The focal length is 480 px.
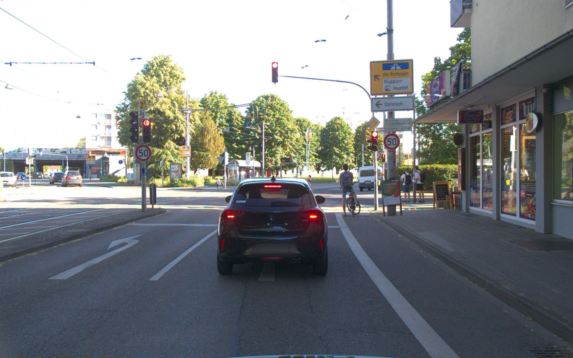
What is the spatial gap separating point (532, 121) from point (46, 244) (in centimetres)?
1072

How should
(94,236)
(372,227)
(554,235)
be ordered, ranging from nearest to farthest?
(554,235) < (94,236) < (372,227)

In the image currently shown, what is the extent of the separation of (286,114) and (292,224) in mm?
69674

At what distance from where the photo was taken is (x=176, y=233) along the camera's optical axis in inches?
482

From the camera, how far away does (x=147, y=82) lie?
184 feet

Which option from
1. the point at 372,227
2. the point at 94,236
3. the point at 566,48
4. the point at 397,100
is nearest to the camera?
the point at 566,48

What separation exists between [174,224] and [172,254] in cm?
551

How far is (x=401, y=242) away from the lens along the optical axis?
1071cm

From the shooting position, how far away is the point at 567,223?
1009 centimetres

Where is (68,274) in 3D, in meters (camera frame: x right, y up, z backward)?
(-3.35, -1.41, -7.24)

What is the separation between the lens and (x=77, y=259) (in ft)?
27.8

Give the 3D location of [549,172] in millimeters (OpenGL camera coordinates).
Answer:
(5700, 74, -10647)

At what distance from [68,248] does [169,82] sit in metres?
50.5

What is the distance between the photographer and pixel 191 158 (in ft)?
211

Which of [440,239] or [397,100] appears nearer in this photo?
[440,239]

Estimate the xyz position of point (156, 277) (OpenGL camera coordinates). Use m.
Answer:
(-1.97, -1.42, -7.04)

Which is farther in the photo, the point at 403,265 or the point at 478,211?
the point at 478,211

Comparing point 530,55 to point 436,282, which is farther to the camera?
point 530,55

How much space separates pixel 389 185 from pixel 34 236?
101 feet

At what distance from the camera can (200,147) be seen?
6364cm

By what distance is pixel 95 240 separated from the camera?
11.1 meters

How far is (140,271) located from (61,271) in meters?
1.19

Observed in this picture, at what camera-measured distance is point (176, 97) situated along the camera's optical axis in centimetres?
6035
